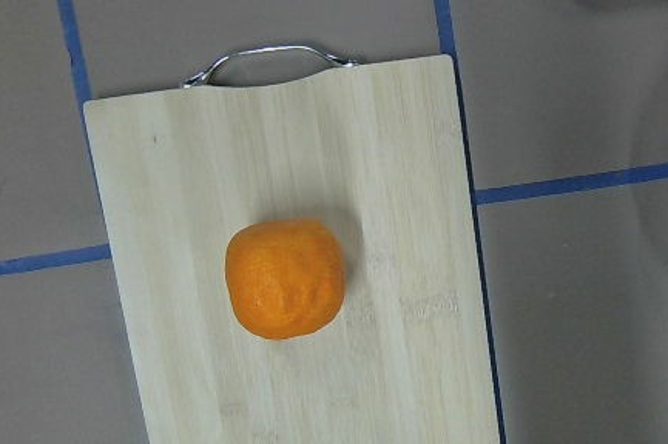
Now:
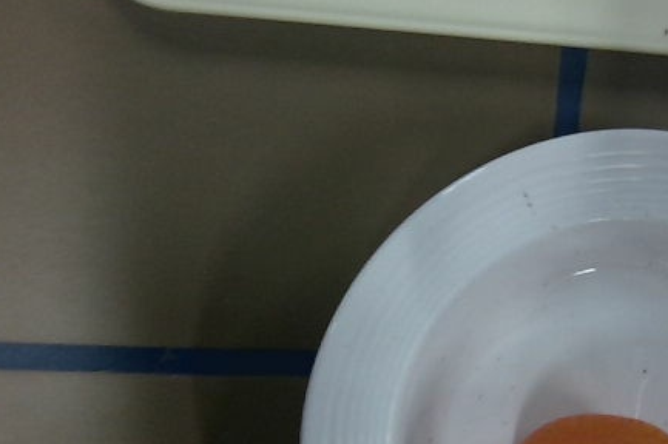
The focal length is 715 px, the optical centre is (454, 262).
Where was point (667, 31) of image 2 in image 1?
out of view
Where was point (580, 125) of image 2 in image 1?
out of view
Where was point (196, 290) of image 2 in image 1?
[627, 136]
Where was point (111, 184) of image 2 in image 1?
[578, 88]
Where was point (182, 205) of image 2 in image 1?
[615, 92]
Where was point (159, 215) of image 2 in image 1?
[604, 99]
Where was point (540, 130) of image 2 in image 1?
out of view
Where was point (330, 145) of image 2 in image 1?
out of view
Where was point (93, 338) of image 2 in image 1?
[579, 171]
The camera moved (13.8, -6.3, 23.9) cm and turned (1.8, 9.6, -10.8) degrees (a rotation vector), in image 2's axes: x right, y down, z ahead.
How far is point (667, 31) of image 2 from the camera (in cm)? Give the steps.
Same point in image 1: out of view, so can't triangulate
Depth by eye ~ 26.3 cm
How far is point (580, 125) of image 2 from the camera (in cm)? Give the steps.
Same point in image 1: out of view, so can't triangulate
Depth by eye ~ 26.6 cm
